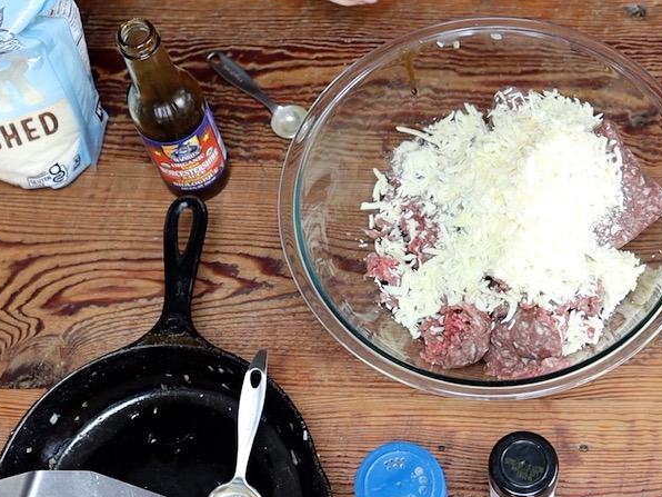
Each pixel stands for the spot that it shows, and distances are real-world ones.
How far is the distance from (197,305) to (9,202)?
0.97ft

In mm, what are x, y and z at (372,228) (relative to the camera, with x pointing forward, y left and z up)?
(1124, -52, 24)

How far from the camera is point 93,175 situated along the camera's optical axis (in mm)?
1227

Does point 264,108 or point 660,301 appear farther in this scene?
point 264,108

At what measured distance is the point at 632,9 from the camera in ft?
3.94

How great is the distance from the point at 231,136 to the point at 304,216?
0.18m

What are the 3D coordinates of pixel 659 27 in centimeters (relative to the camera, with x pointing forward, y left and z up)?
(119, -44, 29)

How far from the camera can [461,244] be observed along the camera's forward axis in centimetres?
102

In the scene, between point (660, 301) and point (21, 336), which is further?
point (21, 336)

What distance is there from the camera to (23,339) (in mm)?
1159

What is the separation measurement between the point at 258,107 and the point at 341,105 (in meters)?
0.14

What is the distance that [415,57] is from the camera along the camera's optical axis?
3.84 feet

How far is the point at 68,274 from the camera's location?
3.88 feet

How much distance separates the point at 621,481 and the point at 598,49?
521 millimetres

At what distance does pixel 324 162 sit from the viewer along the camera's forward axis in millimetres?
1148

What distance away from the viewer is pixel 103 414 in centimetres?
110

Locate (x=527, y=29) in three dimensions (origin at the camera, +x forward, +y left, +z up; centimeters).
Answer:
(115, -25, 28)

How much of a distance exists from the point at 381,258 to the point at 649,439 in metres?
0.36

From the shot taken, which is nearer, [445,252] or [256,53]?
[445,252]

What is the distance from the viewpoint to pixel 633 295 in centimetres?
102

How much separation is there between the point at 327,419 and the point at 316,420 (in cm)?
1
